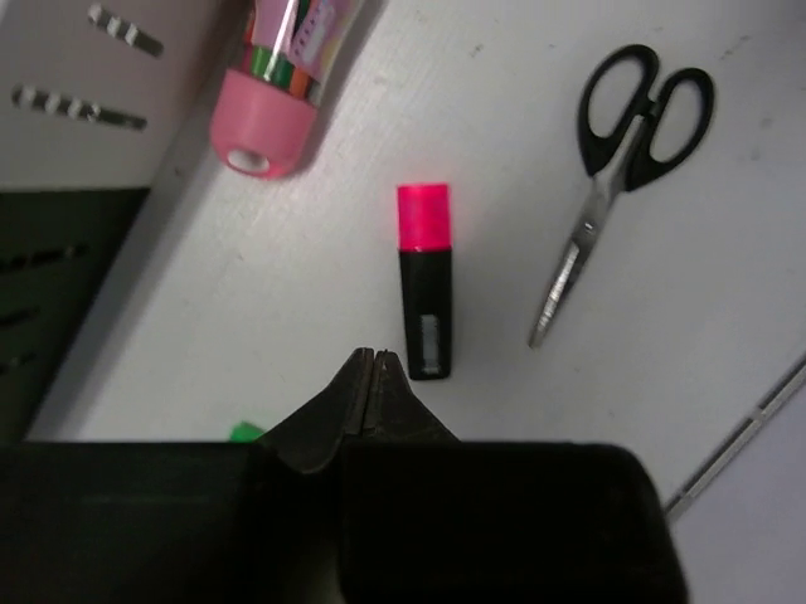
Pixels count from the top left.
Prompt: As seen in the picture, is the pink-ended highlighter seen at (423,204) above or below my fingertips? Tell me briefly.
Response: The pink-ended highlighter seen at (423,204) appears above the fingertips in the picture.

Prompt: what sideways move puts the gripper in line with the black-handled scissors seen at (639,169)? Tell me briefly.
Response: 12.8 centimetres to the right, roughly.

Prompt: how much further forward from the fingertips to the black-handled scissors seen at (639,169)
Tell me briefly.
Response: About 13.0 centimetres along the axis.

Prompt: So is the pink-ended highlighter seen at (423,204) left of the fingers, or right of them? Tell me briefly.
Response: The answer is right.

